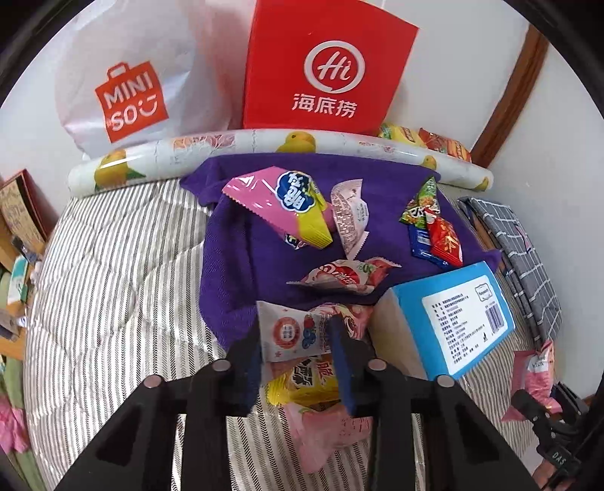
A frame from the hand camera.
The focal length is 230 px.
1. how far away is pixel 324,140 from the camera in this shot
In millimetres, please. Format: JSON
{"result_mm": 279}
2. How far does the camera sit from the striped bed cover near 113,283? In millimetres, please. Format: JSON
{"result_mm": 174}
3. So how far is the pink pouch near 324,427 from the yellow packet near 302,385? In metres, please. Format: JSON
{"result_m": 0.034}
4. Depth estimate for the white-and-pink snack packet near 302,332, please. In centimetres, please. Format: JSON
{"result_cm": 11.2}
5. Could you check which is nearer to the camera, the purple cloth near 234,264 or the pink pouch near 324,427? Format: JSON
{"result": "pink pouch"}
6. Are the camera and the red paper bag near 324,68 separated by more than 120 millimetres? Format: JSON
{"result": true}
